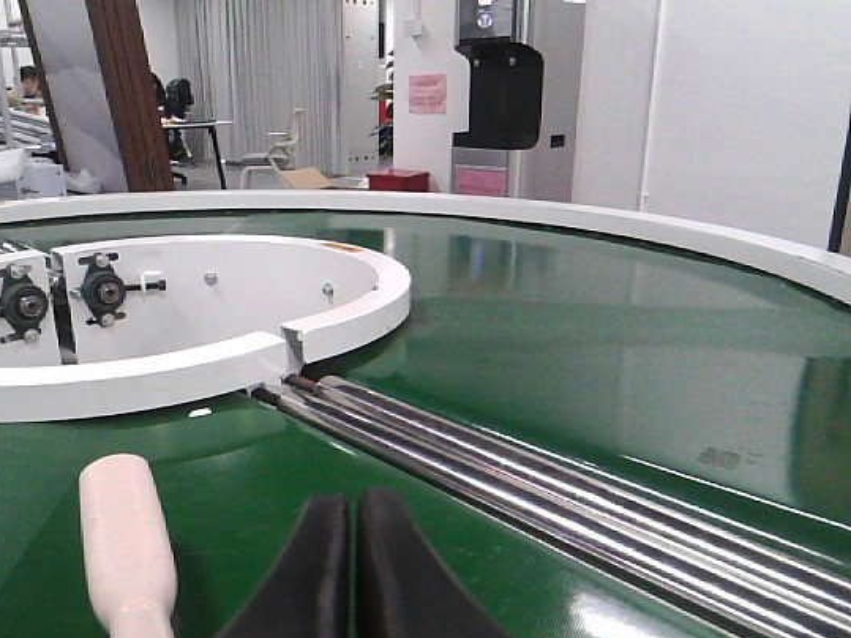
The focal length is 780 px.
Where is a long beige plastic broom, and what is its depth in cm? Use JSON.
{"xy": [127, 529], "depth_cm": 37.1}
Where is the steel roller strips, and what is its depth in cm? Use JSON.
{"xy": [551, 491], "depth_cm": 51.1}
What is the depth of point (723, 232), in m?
1.147
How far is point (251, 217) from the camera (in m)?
1.626
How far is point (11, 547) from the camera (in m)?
0.460
